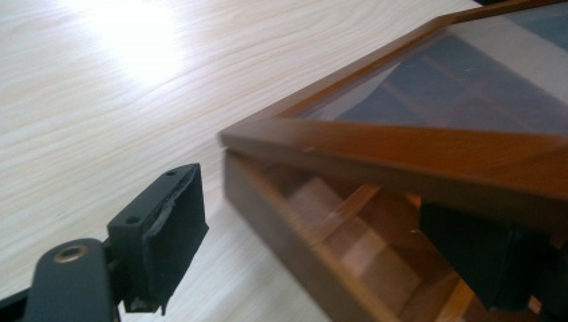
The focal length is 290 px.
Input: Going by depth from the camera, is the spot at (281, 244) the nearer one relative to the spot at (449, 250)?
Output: No.
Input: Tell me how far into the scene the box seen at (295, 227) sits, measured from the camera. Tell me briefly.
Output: Roughly 141 millimetres from the viewpoint.
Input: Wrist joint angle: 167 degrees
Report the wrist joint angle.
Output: 167 degrees
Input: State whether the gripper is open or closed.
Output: It is open.
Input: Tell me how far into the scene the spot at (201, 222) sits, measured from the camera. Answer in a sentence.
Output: It's roughly 85 millimetres from the lens.
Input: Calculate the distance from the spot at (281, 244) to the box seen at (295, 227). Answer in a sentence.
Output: My estimate is 28 millimetres.
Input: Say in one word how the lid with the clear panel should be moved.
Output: Gently
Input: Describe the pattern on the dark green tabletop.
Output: The tabletop is pale wood-grain, not dark green.
